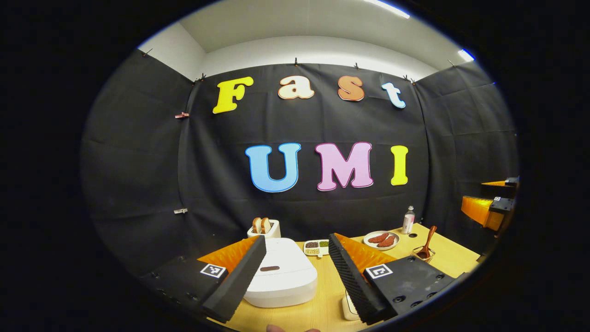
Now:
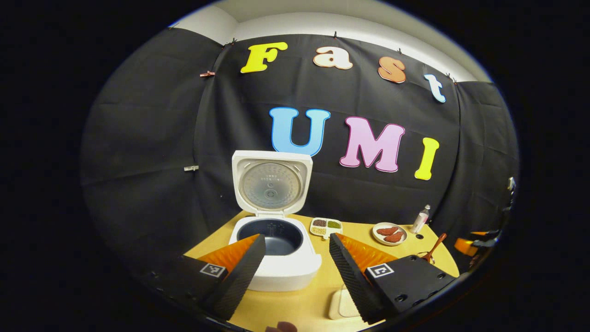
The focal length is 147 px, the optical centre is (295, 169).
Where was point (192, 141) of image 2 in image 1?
[177, 184]
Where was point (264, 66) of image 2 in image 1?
[234, 105]
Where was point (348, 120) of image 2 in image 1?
[318, 148]
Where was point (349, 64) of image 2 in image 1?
[311, 92]
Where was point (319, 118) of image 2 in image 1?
[291, 151]
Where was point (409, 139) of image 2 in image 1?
[377, 151]
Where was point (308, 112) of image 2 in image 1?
[280, 147]
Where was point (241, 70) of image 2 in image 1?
[213, 110]
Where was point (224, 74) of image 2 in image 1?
[197, 115]
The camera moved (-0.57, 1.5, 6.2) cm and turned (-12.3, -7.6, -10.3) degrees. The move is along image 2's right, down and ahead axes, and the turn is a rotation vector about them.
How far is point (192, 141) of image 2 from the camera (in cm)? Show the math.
Same point in image 1: (177, 184)
Lens distortion: too large to triangulate
Depth by eye ≈ 76.6 cm
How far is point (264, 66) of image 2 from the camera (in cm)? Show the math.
Same point in image 1: (234, 105)
Lens distortion: too large to triangulate
Depth by eye ≈ 66.0 cm
